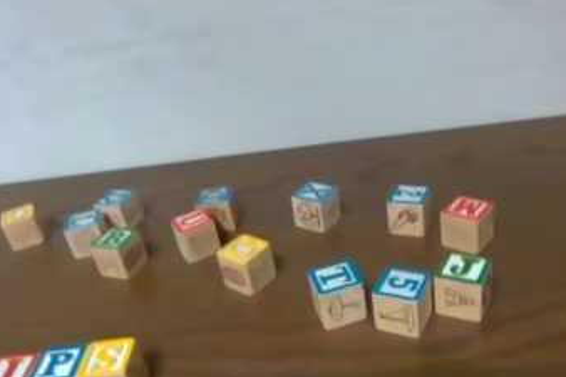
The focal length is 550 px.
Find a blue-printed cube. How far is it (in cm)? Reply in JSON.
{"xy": [339, 295], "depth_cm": 34.7}
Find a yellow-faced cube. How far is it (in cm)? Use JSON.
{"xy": [245, 255], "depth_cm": 39.2}
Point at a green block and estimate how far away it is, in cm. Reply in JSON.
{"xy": [464, 267], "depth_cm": 34.4}
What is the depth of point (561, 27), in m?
0.548
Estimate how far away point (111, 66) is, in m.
0.587
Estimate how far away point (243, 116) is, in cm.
61.0
